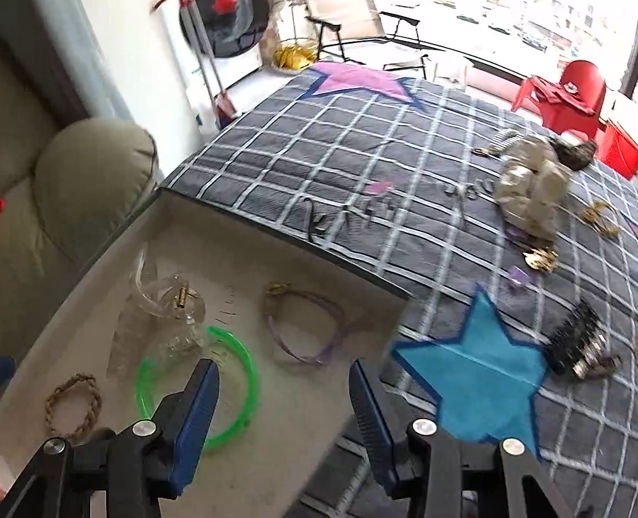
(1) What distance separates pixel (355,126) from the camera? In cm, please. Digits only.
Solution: 33.0
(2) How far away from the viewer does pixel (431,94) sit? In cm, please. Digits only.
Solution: 38.7
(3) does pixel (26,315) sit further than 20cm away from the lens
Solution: yes
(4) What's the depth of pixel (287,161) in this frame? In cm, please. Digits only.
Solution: 29.3
